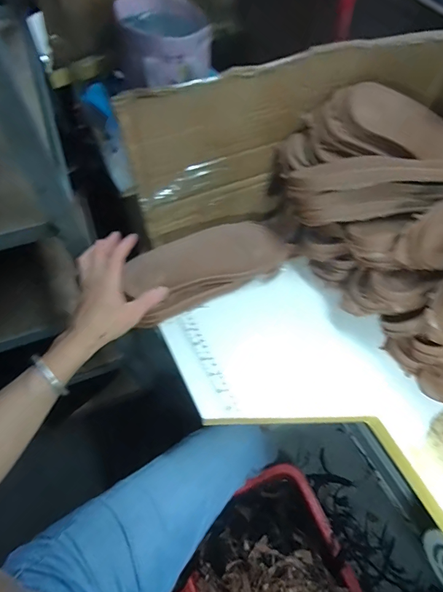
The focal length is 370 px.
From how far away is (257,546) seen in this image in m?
0.87

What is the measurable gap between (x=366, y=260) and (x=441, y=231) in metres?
0.09

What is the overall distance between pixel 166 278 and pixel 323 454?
929mm

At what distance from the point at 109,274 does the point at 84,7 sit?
702mm

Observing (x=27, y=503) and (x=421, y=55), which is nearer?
(x=421, y=55)

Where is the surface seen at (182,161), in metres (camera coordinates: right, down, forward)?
(-0.057, -0.193, 0.541)

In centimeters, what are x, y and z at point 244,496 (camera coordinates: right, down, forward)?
(6.0, 52.4, 95.2)

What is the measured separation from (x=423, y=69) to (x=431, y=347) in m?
0.41

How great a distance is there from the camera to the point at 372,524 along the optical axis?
3.596 ft

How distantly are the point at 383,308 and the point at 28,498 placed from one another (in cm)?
96.1

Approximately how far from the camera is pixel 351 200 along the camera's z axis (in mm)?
491

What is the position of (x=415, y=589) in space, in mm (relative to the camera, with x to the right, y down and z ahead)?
(543, 824, 1016)

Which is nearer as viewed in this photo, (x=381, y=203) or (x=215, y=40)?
(x=381, y=203)

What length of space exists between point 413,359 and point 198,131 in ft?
1.41

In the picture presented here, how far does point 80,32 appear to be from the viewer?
0.86 meters

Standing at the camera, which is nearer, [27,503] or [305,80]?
[305,80]

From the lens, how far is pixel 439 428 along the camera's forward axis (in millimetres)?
472

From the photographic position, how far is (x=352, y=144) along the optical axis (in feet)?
1.75

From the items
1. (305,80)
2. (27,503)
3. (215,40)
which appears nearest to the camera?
(305,80)

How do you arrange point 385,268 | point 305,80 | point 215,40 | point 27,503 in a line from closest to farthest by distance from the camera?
point 385,268
point 305,80
point 27,503
point 215,40

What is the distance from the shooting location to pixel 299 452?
1197 mm

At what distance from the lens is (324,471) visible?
3.837 feet

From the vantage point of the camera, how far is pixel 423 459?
0.45m
